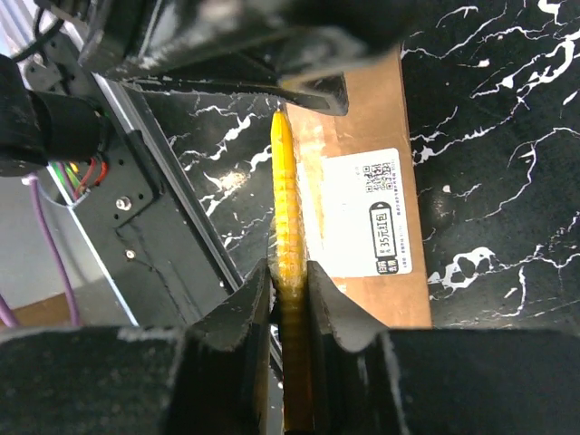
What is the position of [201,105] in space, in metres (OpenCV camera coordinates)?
(-0.084, -0.105, 0.322)

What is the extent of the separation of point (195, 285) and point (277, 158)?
0.271 meters

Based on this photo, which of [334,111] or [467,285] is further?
[467,285]

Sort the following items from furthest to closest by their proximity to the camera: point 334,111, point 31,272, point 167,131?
1. point 31,272
2. point 167,131
3. point 334,111

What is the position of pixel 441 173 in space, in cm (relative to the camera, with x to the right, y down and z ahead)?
(11.2, -3.6, 26.8)

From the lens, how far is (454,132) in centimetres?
26.0

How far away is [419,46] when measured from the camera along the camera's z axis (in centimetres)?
25.9

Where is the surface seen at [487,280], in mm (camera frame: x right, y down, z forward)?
(148, 45, 269)

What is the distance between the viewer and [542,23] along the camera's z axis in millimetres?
233

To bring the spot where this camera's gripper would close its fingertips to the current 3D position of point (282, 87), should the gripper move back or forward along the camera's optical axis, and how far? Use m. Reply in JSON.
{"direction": "back", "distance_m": 0.040}

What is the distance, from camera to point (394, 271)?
0.712ft

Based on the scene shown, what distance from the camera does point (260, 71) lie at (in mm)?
101

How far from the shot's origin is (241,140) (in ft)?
1.039

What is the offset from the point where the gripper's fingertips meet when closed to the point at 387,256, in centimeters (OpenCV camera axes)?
(5.9, 0.2, 6.8)

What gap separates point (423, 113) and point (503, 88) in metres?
0.054

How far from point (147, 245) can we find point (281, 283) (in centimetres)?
29.0

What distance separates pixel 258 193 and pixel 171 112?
11.6 centimetres

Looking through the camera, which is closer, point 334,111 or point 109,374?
point 109,374

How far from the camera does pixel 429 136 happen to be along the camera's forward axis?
0.266m

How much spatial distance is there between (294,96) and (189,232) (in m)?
0.254

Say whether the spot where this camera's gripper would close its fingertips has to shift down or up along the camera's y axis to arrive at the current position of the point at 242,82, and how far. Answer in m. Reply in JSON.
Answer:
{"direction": "up", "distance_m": 0.061}

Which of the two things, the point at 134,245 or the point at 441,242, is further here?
the point at 134,245

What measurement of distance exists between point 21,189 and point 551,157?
1.741 ft

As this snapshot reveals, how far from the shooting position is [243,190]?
0.324m

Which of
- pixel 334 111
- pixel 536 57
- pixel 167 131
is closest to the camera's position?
pixel 334 111

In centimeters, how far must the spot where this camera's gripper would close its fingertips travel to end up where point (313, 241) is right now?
8.3

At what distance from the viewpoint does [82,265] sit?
40.4cm
